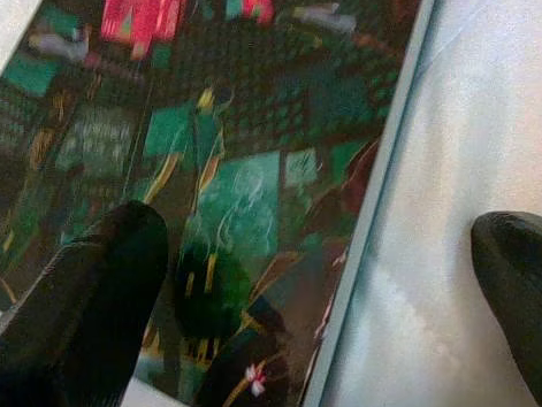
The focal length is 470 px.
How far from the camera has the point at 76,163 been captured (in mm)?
134

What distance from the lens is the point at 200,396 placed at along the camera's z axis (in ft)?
0.324

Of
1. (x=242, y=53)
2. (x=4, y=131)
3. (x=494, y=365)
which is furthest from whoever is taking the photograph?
(x=4, y=131)

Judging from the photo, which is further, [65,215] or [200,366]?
[65,215]

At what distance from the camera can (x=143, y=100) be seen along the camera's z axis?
133mm

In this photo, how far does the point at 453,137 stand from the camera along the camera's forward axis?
10.6 centimetres

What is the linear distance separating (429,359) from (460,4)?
0.292 ft

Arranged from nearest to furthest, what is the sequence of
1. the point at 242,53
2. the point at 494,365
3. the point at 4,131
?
1. the point at 494,365
2. the point at 242,53
3. the point at 4,131

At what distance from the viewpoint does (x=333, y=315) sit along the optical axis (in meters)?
0.095

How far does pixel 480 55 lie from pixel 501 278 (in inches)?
2.25

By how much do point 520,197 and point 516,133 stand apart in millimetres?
15

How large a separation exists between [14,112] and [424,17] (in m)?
0.130

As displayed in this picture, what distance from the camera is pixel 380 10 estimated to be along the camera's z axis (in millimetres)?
112

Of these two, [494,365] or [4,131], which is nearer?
[494,365]

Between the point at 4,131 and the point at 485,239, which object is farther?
the point at 4,131

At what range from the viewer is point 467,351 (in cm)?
9.4

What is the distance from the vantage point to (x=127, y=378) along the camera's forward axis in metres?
0.079

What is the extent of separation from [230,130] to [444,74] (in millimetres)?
55

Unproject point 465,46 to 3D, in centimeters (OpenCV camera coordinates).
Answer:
(4.9, -3.9, 11.3)

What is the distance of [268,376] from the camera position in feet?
0.311

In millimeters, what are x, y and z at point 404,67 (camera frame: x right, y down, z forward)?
(31, -32, 106)

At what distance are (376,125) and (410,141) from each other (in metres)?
0.011

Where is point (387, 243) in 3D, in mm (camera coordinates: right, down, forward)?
(26, 9, 103)
